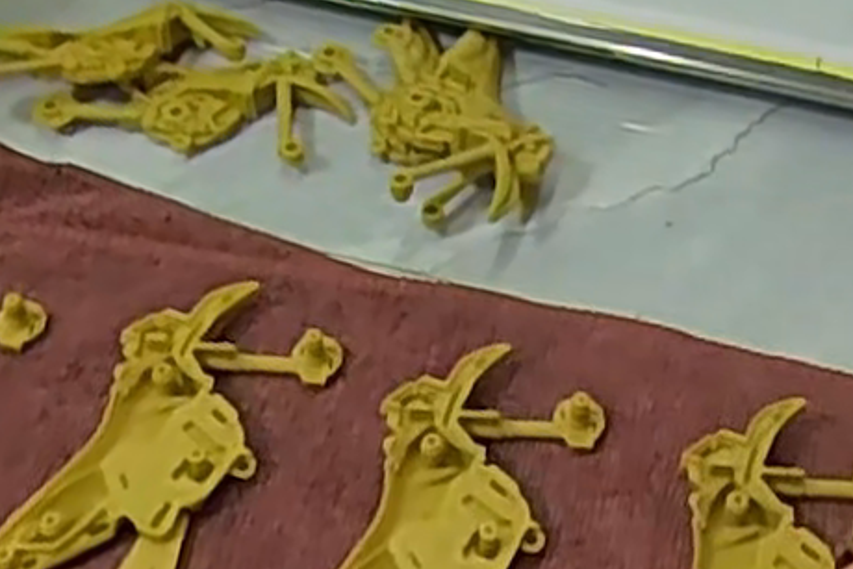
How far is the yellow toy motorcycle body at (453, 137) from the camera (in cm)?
44.7
